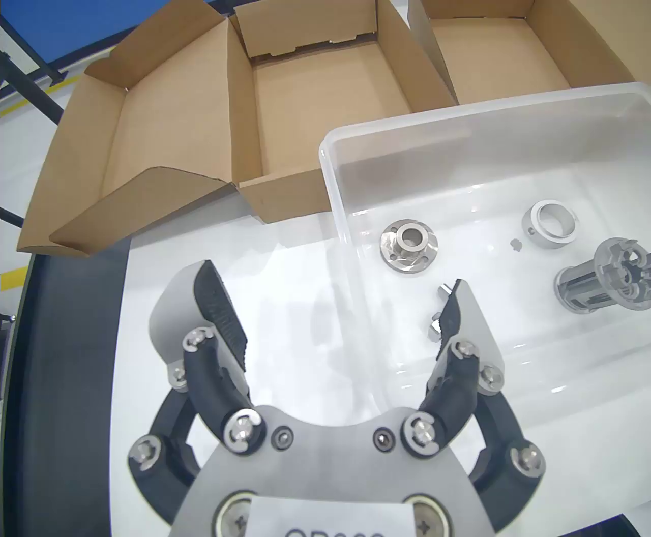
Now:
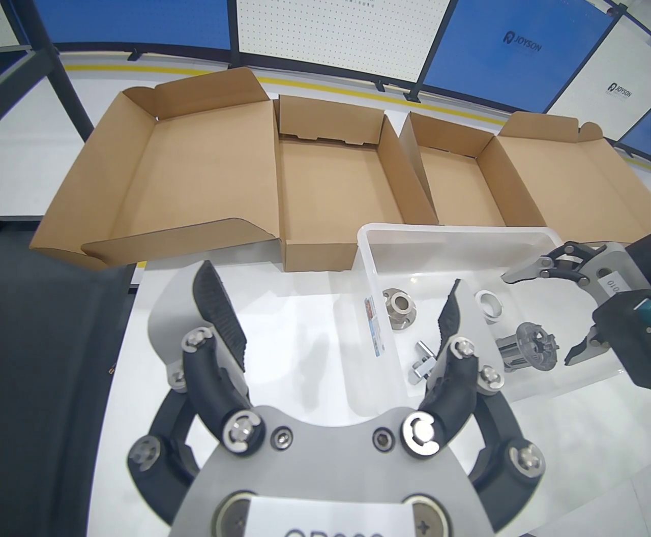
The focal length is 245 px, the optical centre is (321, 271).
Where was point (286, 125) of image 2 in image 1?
[251, 45]
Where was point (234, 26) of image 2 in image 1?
out of view
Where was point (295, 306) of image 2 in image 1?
[281, 261]
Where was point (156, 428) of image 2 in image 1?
on the gripper
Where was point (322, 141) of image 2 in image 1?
[304, 51]
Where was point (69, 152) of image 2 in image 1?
hidden
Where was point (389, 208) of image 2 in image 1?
[395, 109]
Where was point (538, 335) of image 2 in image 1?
[632, 256]
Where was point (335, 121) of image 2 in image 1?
[312, 17]
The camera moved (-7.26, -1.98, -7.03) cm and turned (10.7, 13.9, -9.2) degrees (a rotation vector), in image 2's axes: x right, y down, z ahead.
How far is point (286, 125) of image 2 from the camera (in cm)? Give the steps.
Match in image 1: (251, 45)
Lens distortion: too large to triangulate
Depth ≈ 44.4 cm
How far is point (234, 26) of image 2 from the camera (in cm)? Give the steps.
Match in image 1: out of view, so can't triangulate
Depth ≈ 151.9 cm
